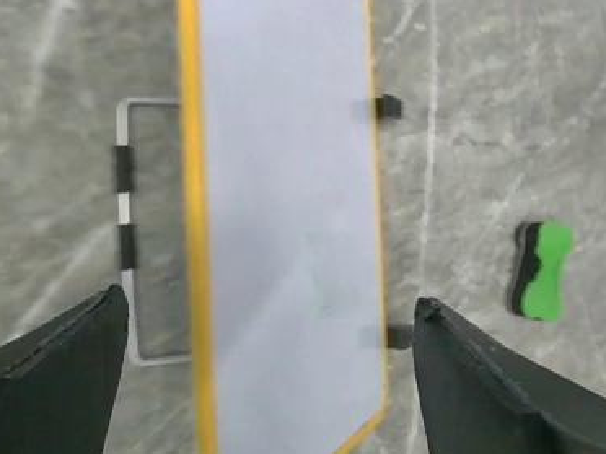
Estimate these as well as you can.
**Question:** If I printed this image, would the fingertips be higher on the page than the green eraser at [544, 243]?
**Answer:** no

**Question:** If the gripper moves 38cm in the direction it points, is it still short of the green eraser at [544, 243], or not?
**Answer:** no

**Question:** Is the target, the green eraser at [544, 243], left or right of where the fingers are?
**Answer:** right

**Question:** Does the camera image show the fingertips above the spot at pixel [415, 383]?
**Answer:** yes

